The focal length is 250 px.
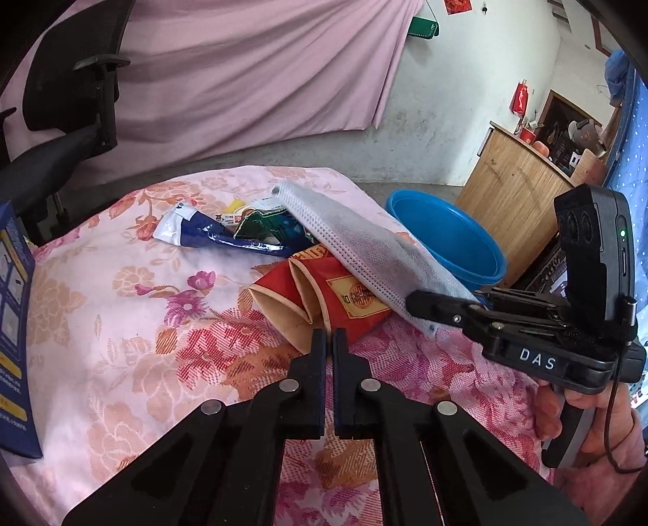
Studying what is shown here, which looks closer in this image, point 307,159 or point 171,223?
point 171,223

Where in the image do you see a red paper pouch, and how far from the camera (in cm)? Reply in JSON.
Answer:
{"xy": [344, 295], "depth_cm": 15.1}

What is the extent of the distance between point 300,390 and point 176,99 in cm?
101.7

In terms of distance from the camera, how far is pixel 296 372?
89 mm

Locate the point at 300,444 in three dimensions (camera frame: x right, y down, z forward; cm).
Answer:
(-1.3, 8.7, 10.4)

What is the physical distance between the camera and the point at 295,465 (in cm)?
9.5

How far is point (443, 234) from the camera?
541mm

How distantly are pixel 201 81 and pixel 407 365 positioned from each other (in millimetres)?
1032

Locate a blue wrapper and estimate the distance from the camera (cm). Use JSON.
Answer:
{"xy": [219, 239], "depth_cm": 18.1}

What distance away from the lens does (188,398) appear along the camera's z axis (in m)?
0.10

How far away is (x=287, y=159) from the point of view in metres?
1.17

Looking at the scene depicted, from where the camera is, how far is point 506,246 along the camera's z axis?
2.427ft

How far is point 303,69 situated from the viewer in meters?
0.77

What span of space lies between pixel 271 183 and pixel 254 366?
252 millimetres

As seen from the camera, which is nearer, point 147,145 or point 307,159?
point 147,145

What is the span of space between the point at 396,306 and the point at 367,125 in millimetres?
1278

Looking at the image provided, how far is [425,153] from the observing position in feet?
5.42

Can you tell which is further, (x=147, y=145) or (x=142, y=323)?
(x=147, y=145)

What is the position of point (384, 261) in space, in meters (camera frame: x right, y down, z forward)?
(0.038, -0.007, 0.158)
